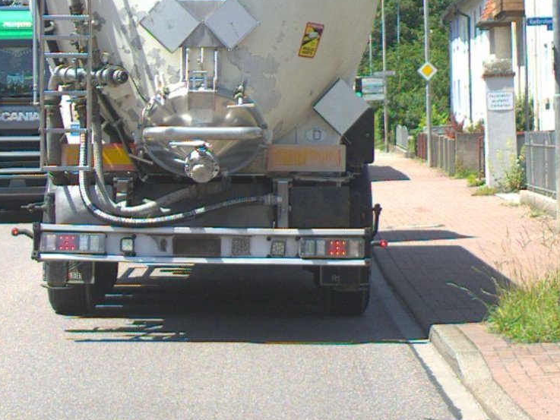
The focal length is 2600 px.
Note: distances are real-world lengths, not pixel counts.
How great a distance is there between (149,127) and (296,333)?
6.86 ft

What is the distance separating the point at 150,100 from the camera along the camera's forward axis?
17766mm

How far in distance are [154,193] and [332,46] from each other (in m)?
1.63

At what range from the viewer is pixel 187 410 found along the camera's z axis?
14191 millimetres

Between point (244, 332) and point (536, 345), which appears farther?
point (244, 332)

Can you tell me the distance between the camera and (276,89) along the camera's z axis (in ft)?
58.0

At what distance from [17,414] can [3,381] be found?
1712 millimetres

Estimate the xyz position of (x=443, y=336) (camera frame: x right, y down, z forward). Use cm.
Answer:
(118, 91, 1885)

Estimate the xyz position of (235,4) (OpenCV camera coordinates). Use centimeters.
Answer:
(-30, -137, 1746)

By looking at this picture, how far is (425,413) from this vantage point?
1418cm

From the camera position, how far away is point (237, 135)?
677 inches

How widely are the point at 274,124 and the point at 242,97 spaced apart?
1.03 feet

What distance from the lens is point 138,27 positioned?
17.6 metres

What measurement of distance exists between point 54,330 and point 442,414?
547 centimetres

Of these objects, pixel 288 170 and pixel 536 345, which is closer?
pixel 536 345

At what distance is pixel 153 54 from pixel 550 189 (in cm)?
2416

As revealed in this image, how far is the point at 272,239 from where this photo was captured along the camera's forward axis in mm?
17526

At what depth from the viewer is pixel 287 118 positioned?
58.5 ft

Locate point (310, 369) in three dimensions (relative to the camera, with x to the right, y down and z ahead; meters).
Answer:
(0.19, 1.00, 16.46)

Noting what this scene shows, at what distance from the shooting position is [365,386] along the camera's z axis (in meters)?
15.4
